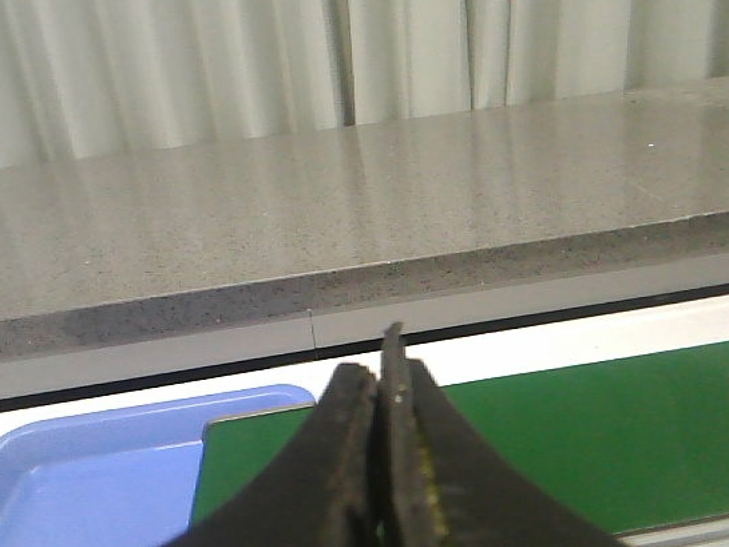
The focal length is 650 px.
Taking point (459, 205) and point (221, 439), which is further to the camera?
point (459, 205)

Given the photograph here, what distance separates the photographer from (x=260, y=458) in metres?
0.437

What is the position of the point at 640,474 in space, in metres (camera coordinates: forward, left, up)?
(0.381, -0.159, -0.115)

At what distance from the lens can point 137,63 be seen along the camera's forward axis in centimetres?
117.9

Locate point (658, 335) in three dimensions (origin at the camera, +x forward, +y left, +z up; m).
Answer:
(0.636, -0.285, -0.059)

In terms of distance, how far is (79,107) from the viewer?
1191 millimetres

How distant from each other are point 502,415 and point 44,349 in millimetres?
433

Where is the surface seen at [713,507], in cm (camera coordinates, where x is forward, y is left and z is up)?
(35.3, -18.6, -12.5)

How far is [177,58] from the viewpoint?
1.182m

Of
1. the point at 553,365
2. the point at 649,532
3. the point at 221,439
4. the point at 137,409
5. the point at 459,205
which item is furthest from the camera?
the point at 459,205

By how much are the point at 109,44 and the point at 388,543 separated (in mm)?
1261

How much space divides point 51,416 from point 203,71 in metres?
0.782

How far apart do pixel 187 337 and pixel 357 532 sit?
0.588m

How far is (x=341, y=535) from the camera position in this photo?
6.7cm

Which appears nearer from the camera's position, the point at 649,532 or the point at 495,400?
the point at 649,532

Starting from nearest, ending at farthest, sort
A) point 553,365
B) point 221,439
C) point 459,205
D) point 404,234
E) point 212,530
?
point 212,530 < point 221,439 < point 553,365 < point 404,234 < point 459,205

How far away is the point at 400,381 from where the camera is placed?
0.102 meters

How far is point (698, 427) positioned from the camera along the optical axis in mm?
411

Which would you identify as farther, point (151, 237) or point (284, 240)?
point (151, 237)

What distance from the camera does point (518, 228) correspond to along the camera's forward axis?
2.217ft

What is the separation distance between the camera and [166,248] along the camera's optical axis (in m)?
0.739

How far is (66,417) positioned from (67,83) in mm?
799

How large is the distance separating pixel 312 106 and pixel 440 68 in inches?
9.95
